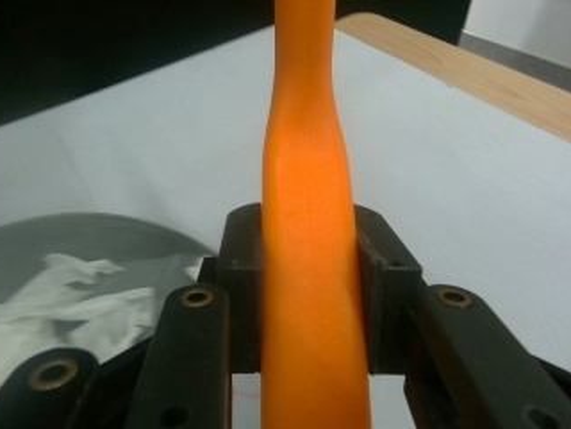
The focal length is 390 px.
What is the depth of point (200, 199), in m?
0.259
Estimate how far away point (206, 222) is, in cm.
24.5
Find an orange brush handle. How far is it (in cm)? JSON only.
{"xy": [316, 397], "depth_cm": 7.4}
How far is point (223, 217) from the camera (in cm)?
24.8
